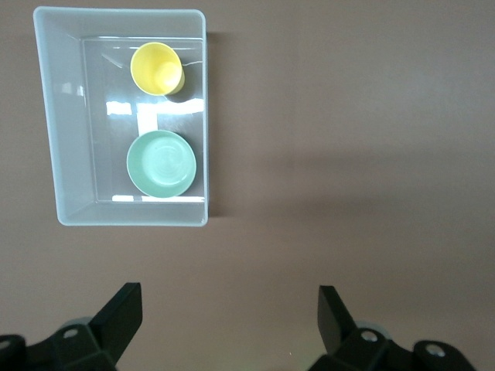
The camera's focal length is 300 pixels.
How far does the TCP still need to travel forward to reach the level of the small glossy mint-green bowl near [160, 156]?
40.6 centimetres
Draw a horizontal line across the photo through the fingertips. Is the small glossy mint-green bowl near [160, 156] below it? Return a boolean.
False
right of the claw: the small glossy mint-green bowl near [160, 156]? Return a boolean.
False
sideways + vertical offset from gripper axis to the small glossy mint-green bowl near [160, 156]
15.8 centimetres left, 8.8 centimetres up
